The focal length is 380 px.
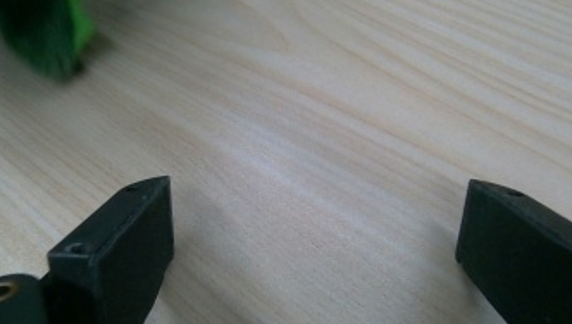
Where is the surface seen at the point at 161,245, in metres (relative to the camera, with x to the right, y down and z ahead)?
(-0.027, 0.018, 0.081)

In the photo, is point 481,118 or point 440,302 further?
point 481,118

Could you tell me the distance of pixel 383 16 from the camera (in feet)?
0.50

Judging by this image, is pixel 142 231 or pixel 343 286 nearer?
pixel 142 231

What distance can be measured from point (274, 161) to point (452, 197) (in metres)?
0.06

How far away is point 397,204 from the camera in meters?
0.11

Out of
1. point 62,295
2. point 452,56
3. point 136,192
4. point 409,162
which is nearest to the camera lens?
point 62,295

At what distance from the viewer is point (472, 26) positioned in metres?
0.15

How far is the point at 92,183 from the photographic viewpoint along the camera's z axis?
11.3cm

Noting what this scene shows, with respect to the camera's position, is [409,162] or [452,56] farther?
[452,56]

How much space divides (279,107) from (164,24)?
0.06m

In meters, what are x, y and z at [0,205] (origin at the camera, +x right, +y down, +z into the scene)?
(-0.085, 0.013, 0.108)

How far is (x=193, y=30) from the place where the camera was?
0.15m

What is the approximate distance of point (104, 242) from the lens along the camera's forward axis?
0.203 ft

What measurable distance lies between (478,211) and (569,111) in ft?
0.27

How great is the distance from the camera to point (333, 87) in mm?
134

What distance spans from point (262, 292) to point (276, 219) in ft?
0.07

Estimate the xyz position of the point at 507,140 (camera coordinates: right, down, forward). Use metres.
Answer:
(0.073, -0.007, 0.124)

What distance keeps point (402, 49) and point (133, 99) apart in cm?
10.1

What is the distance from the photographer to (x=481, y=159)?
120mm

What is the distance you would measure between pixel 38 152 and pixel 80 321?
3.11 inches

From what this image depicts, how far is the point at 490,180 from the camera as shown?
117 millimetres

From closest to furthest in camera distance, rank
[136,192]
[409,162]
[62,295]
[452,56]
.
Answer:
[62,295] < [136,192] < [409,162] < [452,56]
